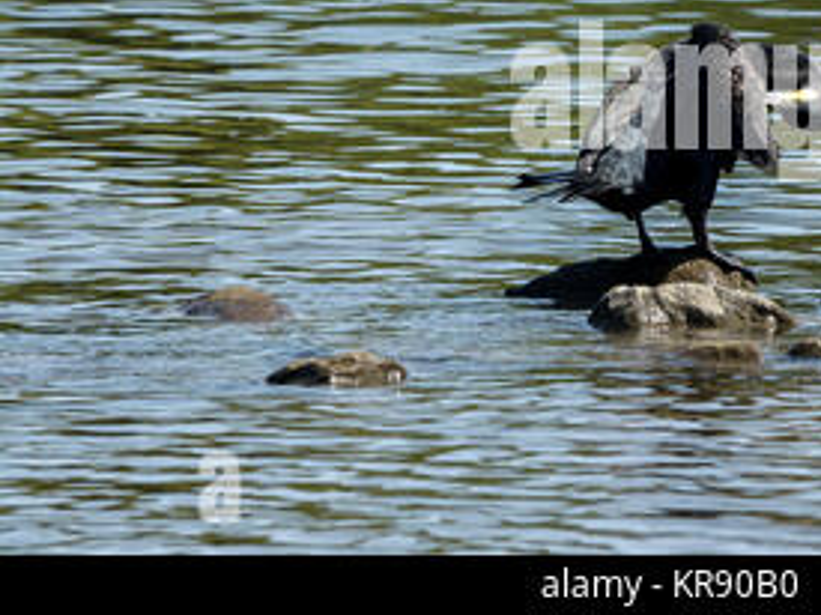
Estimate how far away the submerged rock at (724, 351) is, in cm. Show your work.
Endpoints: (684, 353), (763, 353)
Real span ~ 35.5 cm
Span in pixels = 763 - 684 = 79 px
Focal length ~ 3320 px
Distance from the camera = focal length * real span / span in pixels = 3320 * 35.5 / 79 = 1491.9 cm
